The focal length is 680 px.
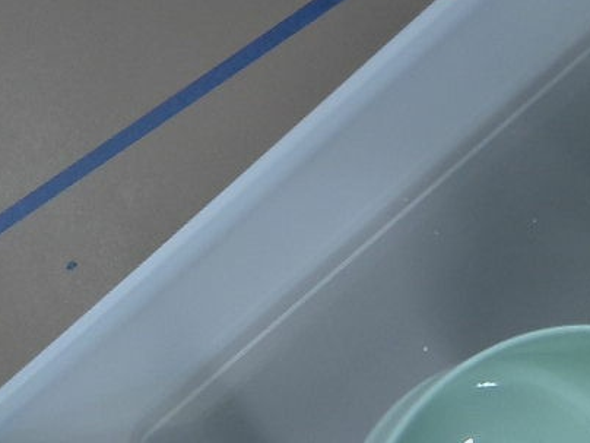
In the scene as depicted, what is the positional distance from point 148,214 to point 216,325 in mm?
73

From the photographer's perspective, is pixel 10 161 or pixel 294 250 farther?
pixel 10 161

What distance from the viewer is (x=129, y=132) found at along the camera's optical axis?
1.137 feet

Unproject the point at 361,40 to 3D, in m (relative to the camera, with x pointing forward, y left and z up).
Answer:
(0.320, -0.031, 0.085)

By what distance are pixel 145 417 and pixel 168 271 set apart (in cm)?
11.7

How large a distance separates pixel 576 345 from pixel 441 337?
8.4 cm

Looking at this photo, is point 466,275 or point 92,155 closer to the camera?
point 466,275

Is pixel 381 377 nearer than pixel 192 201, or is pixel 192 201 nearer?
pixel 381 377

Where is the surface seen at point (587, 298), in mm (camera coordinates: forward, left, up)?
(266, -115, -30)

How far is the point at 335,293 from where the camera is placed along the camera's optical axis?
0.296 metres

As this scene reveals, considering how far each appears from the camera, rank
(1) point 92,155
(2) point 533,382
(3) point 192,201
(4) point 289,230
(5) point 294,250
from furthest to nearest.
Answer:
(1) point 92,155
(3) point 192,201
(5) point 294,250
(4) point 289,230
(2) point 533,382

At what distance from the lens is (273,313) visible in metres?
0.302

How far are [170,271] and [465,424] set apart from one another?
0.108 m

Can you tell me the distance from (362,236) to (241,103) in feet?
0.300

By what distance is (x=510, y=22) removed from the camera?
0.791ft

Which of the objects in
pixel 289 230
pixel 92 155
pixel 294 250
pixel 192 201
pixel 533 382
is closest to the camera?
pixel 533 382

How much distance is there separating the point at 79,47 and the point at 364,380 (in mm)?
232

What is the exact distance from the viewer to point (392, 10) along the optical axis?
319 millimetres

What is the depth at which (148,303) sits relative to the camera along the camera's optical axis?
0.756ft

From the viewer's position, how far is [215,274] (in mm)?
249

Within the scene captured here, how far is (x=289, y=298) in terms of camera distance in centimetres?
30.1

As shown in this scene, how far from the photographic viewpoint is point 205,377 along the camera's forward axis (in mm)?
305

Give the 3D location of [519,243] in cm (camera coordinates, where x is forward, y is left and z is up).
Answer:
(27.8, -9.2, -0.9)
